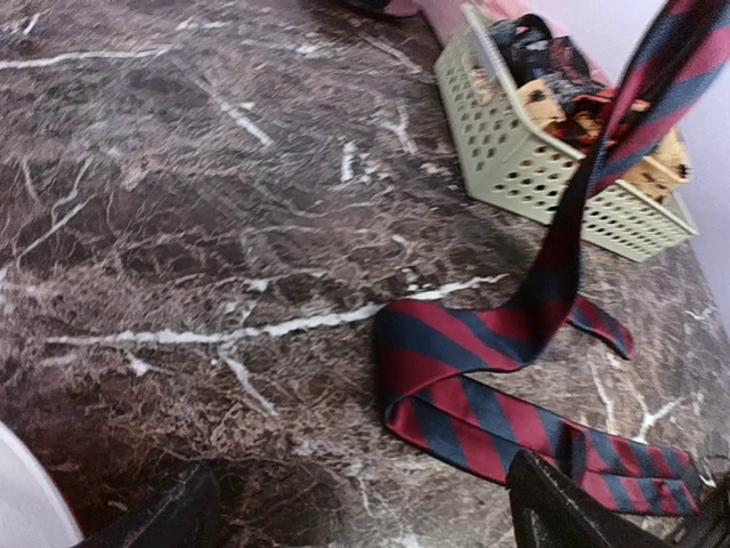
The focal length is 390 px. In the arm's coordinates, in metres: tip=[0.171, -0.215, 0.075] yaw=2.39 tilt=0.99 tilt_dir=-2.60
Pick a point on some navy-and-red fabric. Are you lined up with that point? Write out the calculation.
Navy-and-red fabric: pixel (462, 421)
Where the gripper would land, going straight down: (297, 480)
Offset right in the image ≈ 0.088 m
Offset up in the image ≈ 0.029 m
Image right, in the arm's axes = (cos(yaw), sin(yaw)) = (cos(2.39), sin(2.39)) = (-0.731, 0.683)
Image up, in the arm's axes = (-sin(yaw), cos(yaw)) = (-0.683, -0.731)
Move = offset right × image right + offset up × image up = 0.088 × (-0.731, 0.683) + 0.029 × (-0.683, -0.731) = (-0.084, 0.039) m
New position = tip + move = (0.171, -0.215) + (-0.084, 0.039) = (0.087, -0.176) m
Length of the move = √((-0.084)² + 0.039²) = 0.093 m
Lined up (within 0.02 m)? 0.093 ≥ 0.02, so no
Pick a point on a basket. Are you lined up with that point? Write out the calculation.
Basket: pixel (518, 168)
Where the gripper would land, going straight down: (297, 480)
Offset right in the image ≈ 0.134 m
Offset up in the image ≈ 0.191 m
Image right, in the arm's axes = (cos(yaw), sin(yaw)) = (cos(2.39), sin(2.39)) = (-0.731, 0.683)
Image up, in the arm's axes = (-sin(yaw), cos(yaw)) = (-0.683, -0.731)
Move = offset right × image right + offset up × image up = 0.134 × (-0.731, 0.683) + 0.191 × (-0.683, -0.731) = (-0.228, -0.048) m
New position = tip + move = (0.171, -0.215) + (-0.228, -0.048) = (-0.057, -0.263) m
Length of the move = √((-0.228)² + (-0.048)²) = 0.233 m
Lined up (within 0.02 m)? 0.233 ≥ 0.02, so no
